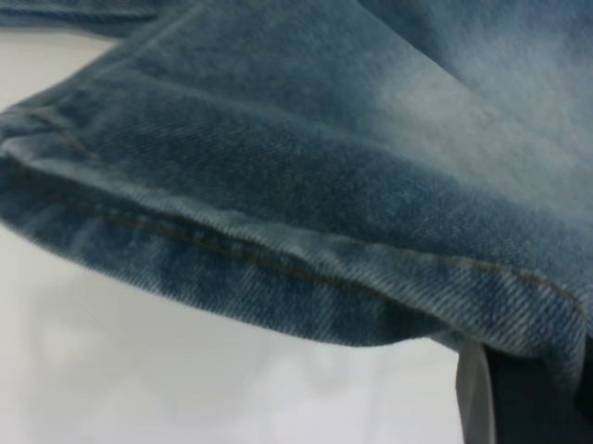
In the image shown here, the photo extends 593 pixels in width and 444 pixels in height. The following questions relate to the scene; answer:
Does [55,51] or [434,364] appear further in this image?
[434,364]

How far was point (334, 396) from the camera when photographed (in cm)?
26.7

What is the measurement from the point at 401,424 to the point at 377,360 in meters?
0.035

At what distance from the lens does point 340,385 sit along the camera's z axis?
26.7 cm

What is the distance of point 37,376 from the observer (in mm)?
236

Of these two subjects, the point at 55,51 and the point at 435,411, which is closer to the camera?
the point at 55,51

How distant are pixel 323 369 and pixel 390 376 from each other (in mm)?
34

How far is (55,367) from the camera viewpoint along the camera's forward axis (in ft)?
0.779

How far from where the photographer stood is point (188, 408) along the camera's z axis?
252 millimetres

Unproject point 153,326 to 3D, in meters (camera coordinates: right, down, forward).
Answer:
(-0.064, 0.042, 0.245)

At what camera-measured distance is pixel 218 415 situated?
0.839 ft

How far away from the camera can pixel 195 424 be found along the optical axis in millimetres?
254

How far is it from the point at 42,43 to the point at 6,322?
112 millimetres

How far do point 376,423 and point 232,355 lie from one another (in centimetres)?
7.9

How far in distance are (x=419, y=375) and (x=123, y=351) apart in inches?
5.43

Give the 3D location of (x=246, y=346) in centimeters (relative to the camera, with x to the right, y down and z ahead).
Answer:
(-2.5, 5.3, 25.5)

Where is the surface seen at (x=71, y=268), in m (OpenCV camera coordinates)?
(-0.095, 0.016, 0.235)

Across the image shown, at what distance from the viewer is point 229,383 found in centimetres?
25.5

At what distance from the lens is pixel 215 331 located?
0.823ft

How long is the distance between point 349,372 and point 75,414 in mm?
121
